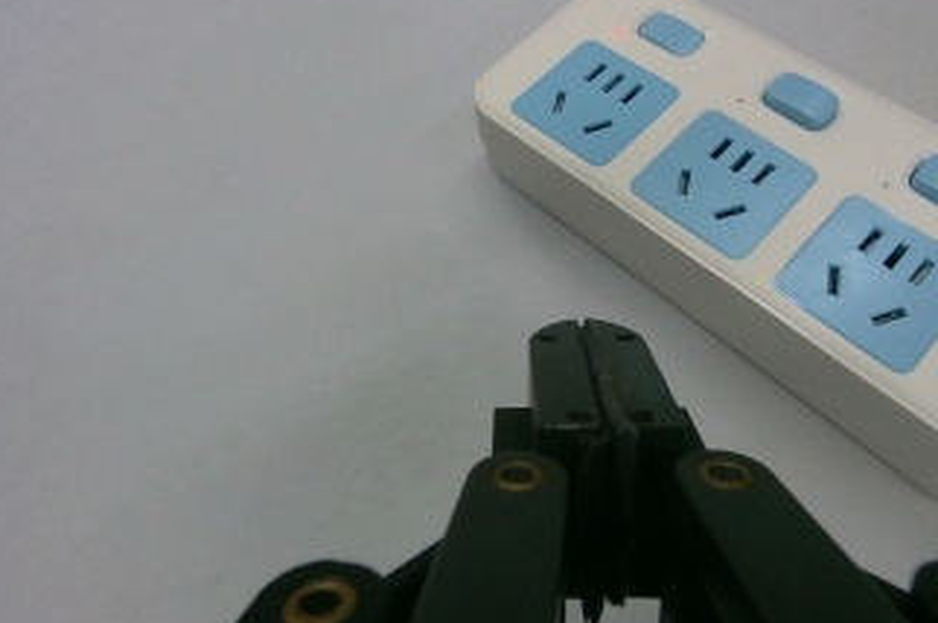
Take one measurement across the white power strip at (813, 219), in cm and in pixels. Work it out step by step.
Physical span ≈ 7.6 cm
Endpoints: (743, 354), (878, 96)
Apparent span = √((878 - 743)² + (354 - 96)²) = 291 px
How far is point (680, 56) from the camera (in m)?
0.18
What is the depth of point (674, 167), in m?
0.16
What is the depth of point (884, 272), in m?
0.14
